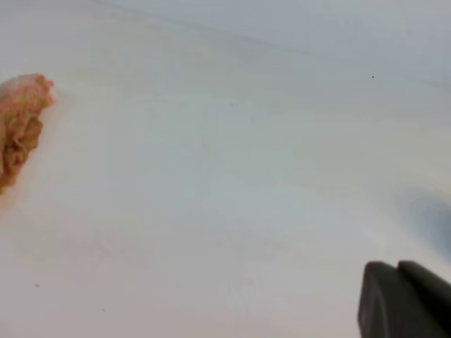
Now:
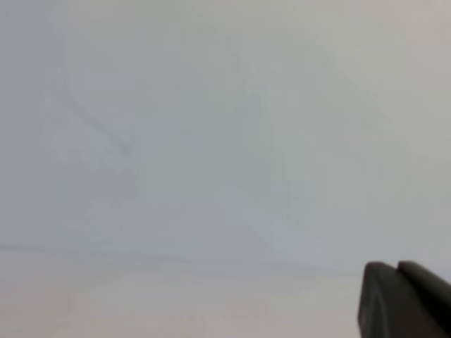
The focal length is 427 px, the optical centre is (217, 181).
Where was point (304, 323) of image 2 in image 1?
[283, 74]
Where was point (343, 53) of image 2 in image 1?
out of view
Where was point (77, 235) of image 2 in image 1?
out of view
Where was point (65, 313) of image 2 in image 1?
out of view
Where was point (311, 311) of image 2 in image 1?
[291, 66]
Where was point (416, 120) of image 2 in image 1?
out of view
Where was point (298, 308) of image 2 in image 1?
[277, 61]
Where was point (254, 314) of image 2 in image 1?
[225, 57]
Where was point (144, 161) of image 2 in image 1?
out of view
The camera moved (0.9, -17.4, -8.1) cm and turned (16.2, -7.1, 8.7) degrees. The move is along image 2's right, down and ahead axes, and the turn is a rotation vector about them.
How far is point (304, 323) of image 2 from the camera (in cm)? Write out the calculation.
Match in image 1: (283, 74)
Lens distortion: small
Corrected for the turn = (283, 74) rotated by (-16.2, 7.1, -8.7) degrees = (328, 183)
Parallax in y = 183 - 323 = -140 px
Pixels from centre = 183 - 181 = 2 px
Depth = (focal length * move down - pixels from centre * move ahead) / parallax = (427 * (-17.4) - 2 * (-8.1)) / (-140) = (-7429.8 - (-16.2)) / (-140) = -7413.6 / (-140) = 53.0 cm
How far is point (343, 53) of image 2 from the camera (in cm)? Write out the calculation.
Match in image 1: out of view, so can't triangulate
Depth ≈ 53.4 cm
